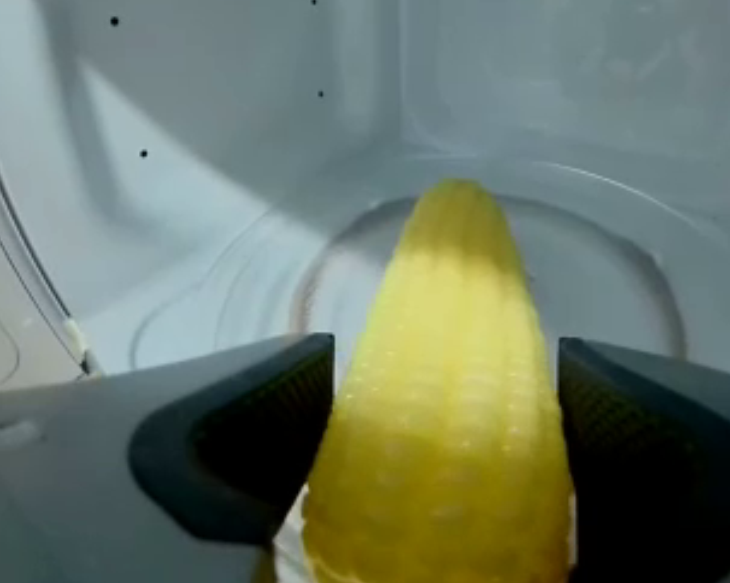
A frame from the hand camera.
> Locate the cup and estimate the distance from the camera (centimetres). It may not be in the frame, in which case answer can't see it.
can't see it
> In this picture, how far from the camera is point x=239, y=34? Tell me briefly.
The image puts point x=239, y=34 at a depth of 17.0 cm.
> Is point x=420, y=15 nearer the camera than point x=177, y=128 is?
no
